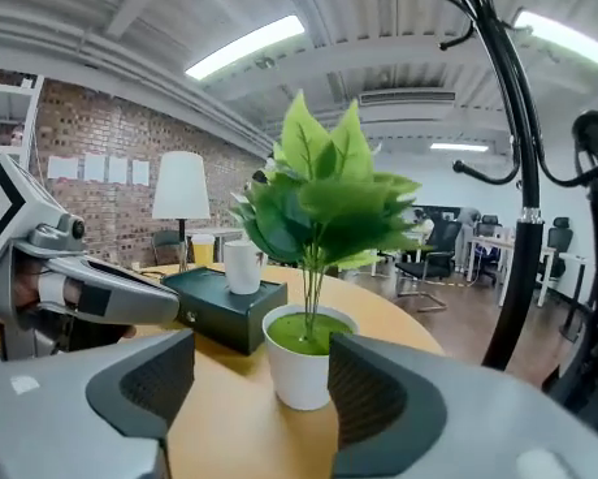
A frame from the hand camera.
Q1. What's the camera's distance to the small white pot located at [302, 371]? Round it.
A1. 18 cm, roughly.

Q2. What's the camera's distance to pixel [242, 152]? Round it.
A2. 383 cm, roughly.

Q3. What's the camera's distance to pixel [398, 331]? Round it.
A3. 36 cm, roughly.

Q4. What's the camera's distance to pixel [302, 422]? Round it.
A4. 17 cm, roughly.

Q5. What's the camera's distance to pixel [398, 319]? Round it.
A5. 41 cm, roughly.

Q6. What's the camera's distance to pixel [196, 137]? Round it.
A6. 266 cm, roughly.

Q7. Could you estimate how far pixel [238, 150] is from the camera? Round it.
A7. Approximately 370 cm.

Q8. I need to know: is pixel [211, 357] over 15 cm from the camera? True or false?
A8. True

